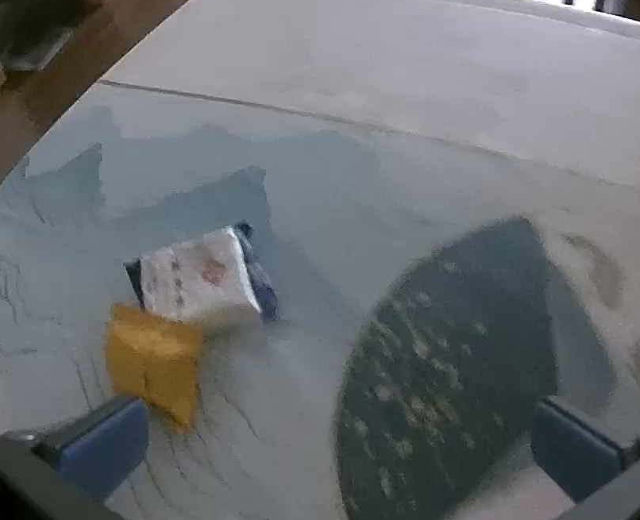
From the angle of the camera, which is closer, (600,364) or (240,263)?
(600,364)

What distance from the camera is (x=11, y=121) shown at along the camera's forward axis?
1733 millimetres

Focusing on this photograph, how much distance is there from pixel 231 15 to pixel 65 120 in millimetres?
168

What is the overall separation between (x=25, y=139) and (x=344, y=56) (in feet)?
5.183

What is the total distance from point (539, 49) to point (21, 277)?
39.6 centimetres

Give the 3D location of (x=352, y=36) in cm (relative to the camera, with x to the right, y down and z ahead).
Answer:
(2.4, -17.2, 43.2)

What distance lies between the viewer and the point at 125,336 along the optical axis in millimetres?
277

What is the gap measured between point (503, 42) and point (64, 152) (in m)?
0.340

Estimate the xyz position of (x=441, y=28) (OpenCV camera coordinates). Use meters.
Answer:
(0.092, -0.178, 0.422)

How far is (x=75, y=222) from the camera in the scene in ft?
1.223

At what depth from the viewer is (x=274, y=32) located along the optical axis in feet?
1.487

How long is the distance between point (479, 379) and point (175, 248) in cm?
17.6

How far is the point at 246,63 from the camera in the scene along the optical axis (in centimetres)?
43.5

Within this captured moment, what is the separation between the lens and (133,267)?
33.2 centimetres

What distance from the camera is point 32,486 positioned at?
0.069m

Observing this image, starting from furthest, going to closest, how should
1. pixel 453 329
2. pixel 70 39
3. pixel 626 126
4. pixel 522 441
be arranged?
pixel 70 39
pixel 626 126
pixel 453 329
pixel 522 441

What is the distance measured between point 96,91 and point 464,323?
0.353m

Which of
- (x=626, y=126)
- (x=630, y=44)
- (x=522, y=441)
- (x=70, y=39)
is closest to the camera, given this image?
(x=522, y=441)

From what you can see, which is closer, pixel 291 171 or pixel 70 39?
pixel 291 171

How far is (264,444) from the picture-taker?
0.886 feet

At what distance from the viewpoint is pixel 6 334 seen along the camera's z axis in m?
0.331

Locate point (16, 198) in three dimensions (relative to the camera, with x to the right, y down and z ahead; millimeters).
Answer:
(-228, -46, 400)

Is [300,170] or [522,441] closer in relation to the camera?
[522,441]
